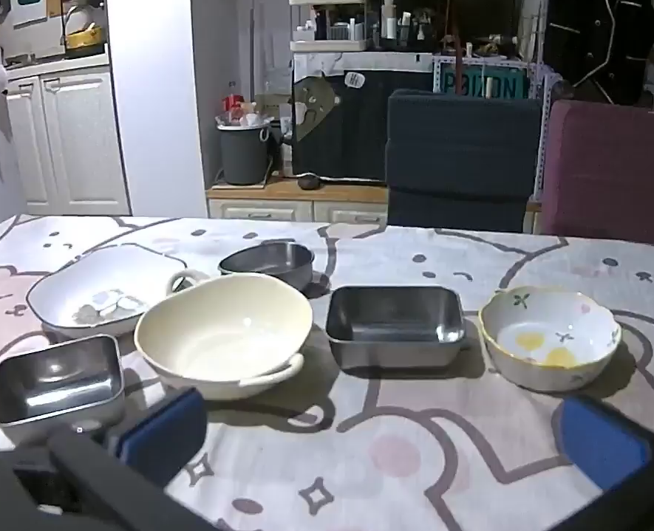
<question>How far off is the surface at (475, 461) from whoever took this picture in mm? No need to be exact.</question>
<answer>About 397 mm.</answer>
<question>Check whether the distance from the camera to the surface at (361, 416) exceeds 900 mm.</question>
<answer>No.</answer>
<question>Check whether the distance from the camera to the surface at (382, 0) is below 4000 mm.</question>
<answer>Yes.</answer>
<question>What's the camera depth reading for the surface at (372, 252) in mm? No need to be exact.</question>
<answer>About 758 mm.</answer>
<question>From this vantage point, how far off is the surface at (80, 307) in mm? No need to be exact.</question>
<answer>About 659 mm.</answer>
